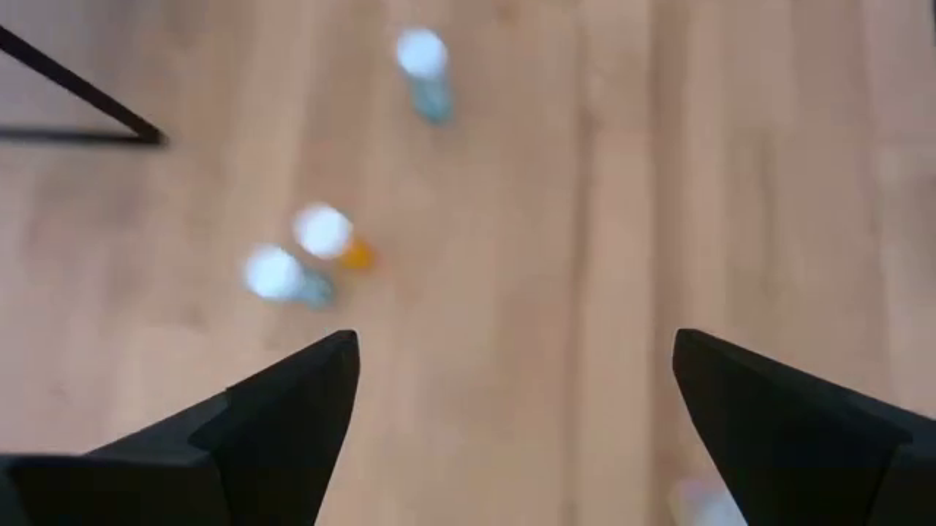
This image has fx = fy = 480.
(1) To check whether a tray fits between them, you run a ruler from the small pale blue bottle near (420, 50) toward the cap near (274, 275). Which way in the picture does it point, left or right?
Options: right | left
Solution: left
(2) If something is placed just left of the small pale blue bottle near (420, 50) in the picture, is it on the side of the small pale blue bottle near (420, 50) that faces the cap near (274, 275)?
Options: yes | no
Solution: yes
